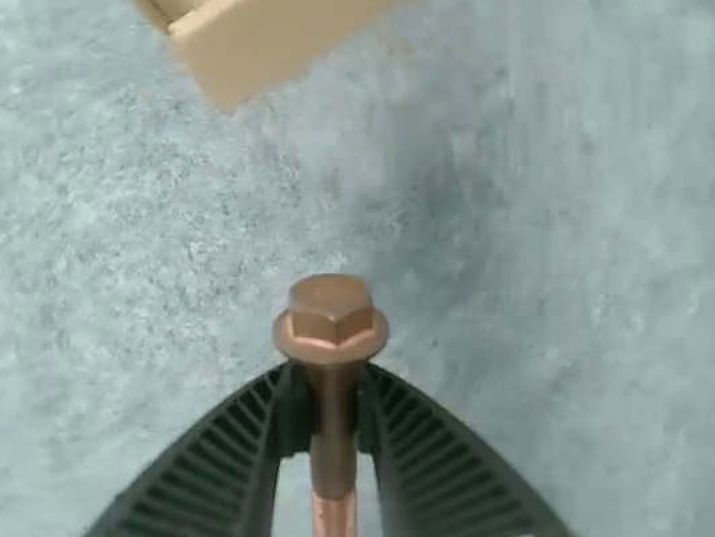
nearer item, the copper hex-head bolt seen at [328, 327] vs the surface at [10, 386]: copper hex-head bolt seen at [328, 327]
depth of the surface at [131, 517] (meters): 0.086
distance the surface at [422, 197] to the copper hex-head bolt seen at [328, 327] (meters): 0.181
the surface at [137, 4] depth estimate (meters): 0.252
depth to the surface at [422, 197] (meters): 0.289
